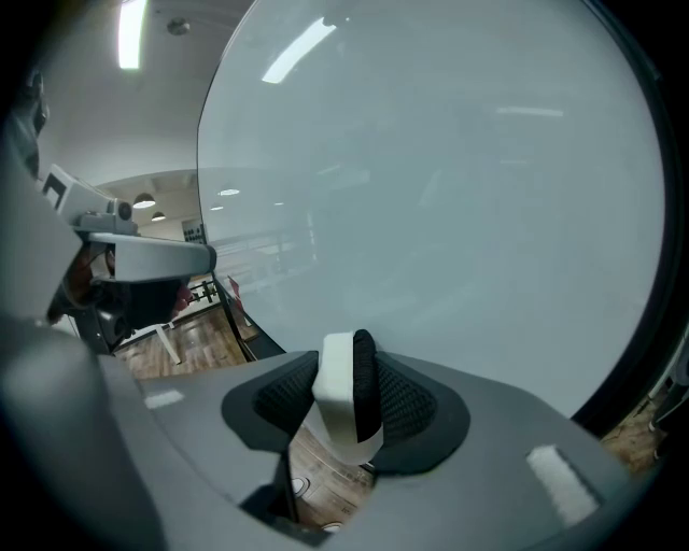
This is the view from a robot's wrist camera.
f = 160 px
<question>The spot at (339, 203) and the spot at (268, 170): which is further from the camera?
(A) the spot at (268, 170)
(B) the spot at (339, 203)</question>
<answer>A</answer>
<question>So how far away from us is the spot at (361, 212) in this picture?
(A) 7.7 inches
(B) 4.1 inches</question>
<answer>B</answer>
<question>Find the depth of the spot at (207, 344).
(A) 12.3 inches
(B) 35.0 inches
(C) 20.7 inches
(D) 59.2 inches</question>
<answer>D</answer>
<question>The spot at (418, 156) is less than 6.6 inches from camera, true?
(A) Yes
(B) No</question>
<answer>A</answer>
